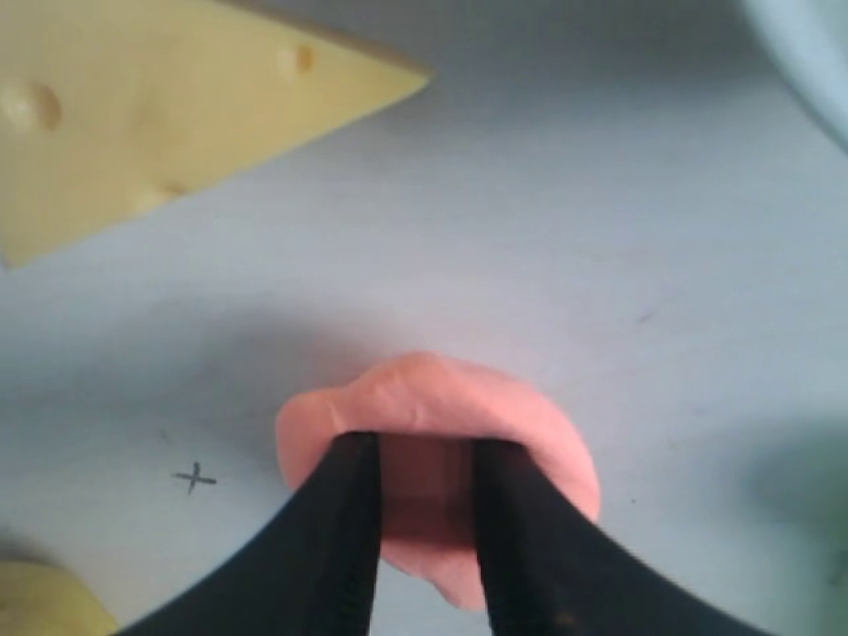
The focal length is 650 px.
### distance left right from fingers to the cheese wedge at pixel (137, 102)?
Roughly 43 mm to the left.

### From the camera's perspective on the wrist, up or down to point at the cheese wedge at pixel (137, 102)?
Direction: up.

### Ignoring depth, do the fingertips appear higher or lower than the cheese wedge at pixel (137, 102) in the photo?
In the photo, the fingertips appear lower than the cheese wedge at pixel (137, 102).

